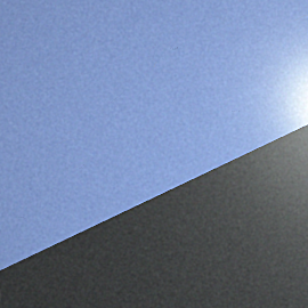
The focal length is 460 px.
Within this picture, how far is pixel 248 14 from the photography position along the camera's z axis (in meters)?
0.236

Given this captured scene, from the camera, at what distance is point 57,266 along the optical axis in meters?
0.322

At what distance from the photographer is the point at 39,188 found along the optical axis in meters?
0.292

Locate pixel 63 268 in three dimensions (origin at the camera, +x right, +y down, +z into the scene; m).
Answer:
(-0.062, 0.078, 0.323)

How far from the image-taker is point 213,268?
0.319m

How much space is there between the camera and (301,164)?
0.915 ft

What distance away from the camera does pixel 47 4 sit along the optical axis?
23.7 centimetres

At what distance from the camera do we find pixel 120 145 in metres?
0.276

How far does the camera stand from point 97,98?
10.30 inches

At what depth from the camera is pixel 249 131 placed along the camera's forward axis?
269mm
